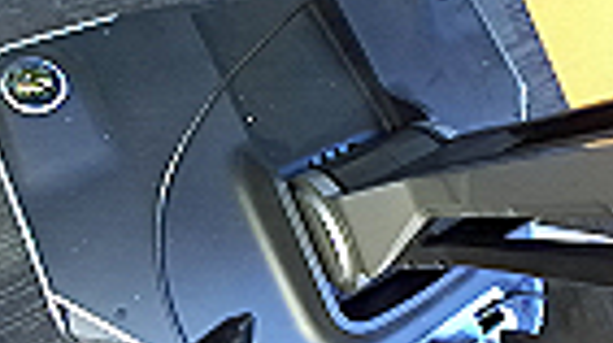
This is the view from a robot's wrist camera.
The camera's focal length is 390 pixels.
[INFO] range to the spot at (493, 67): 58.8cm
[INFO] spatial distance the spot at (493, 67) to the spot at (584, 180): 45.0cm
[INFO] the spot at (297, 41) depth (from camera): 53.2cm
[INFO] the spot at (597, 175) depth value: 18.7cm
